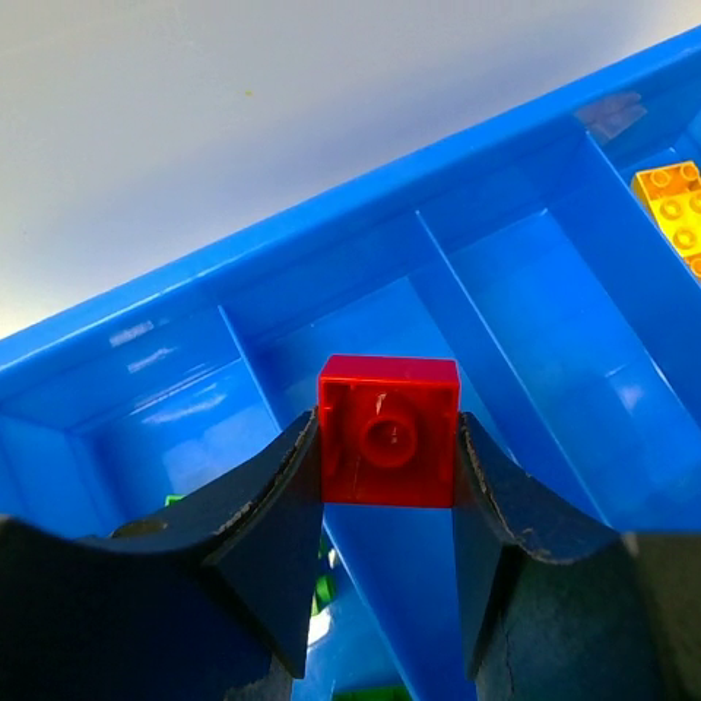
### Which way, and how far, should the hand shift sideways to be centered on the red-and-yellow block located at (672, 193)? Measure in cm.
right 13.0

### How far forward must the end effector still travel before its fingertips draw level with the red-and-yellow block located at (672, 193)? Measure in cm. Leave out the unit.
15.6

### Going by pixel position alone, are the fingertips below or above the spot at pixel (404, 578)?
Above

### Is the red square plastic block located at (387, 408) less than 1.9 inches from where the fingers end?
Yes

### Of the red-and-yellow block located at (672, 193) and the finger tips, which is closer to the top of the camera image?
The red-and-yellow block located at (672, 193)

